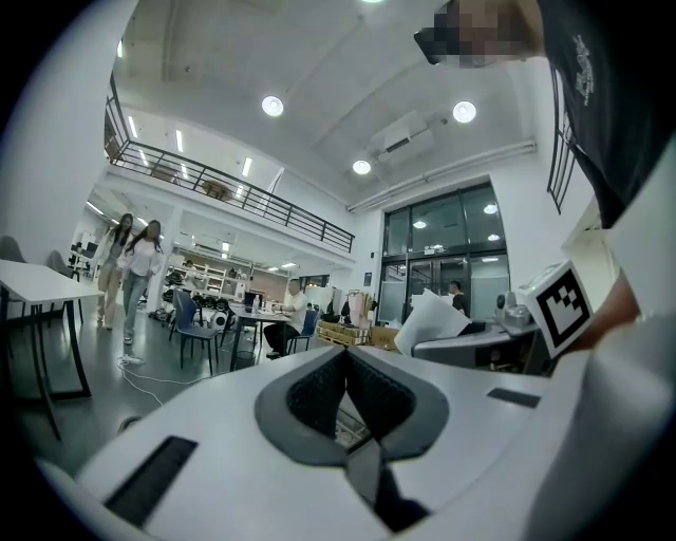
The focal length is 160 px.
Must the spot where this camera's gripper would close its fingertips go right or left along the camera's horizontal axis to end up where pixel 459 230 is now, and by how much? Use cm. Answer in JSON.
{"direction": "right", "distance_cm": 309.5}

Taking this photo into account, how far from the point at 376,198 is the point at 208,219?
481.1 cm

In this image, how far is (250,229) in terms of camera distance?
3.435 m

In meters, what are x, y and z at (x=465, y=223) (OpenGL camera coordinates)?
(3.215, 1.214, -3.409)

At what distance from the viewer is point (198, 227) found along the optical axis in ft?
11.291

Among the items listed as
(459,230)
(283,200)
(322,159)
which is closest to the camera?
(459,230)

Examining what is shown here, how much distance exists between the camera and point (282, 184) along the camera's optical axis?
4.470m

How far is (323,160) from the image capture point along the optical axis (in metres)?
4.940

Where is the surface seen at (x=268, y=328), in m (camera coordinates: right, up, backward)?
(-1.072, -0.866, -2.209)

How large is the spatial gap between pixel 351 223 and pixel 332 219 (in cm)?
91.4

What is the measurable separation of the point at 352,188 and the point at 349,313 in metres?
4.655

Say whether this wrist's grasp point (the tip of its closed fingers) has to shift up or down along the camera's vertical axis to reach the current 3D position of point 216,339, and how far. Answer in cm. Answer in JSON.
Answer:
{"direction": "down", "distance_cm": 77.6}

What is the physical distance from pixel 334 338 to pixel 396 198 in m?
4.592

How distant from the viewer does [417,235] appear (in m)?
4.423

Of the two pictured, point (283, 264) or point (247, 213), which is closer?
point (247, 213)

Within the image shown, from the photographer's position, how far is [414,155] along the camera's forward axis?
158.09 inches

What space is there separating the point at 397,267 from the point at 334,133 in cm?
455.3

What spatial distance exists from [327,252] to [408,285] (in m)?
2.576

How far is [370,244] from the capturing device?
530.8 cm

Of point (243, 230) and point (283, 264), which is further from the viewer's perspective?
point (283, 264)

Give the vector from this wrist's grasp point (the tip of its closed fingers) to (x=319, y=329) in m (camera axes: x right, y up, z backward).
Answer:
(-0.557, -1.506, -3.969)

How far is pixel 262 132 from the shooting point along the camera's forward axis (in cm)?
350.3

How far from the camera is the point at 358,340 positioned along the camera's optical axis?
138.05 inches

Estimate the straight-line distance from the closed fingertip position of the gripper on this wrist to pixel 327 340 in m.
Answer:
4.075

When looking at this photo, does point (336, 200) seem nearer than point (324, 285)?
Yes

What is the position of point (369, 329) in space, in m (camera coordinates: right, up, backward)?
(0.788, -1.598, -4.165)

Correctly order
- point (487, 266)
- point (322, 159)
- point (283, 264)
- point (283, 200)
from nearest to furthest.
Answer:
point (487, 266), point (283, 200), point (322, 159), point (283, 264)
